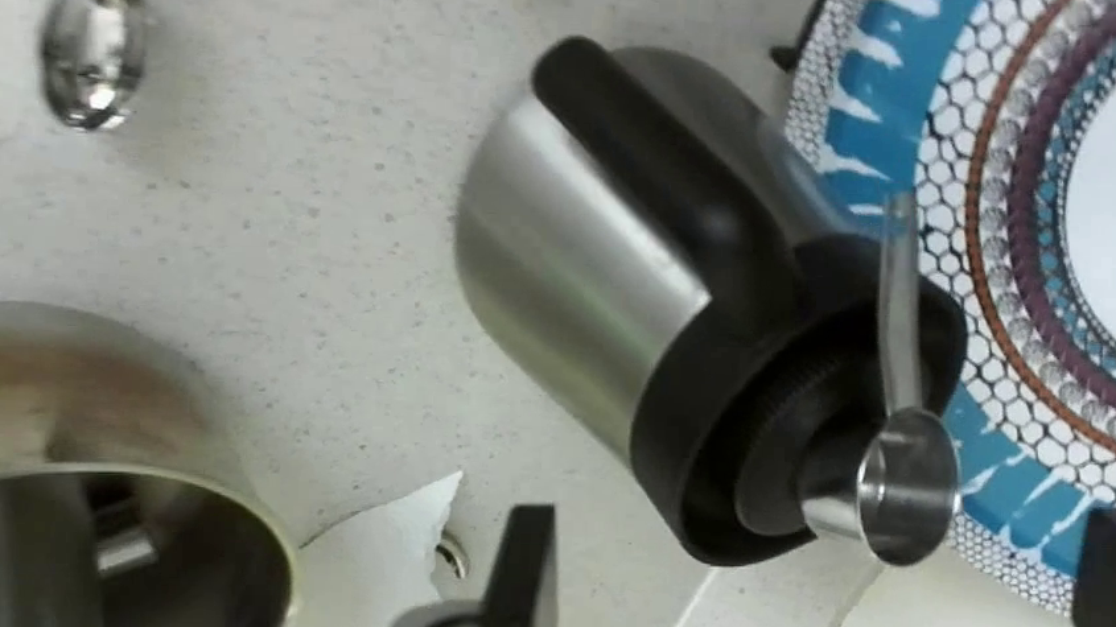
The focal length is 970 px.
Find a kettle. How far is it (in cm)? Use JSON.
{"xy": [699, 364], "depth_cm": 31.2}
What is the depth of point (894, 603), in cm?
65.1
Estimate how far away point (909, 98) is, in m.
0.46
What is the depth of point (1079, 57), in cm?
42.3
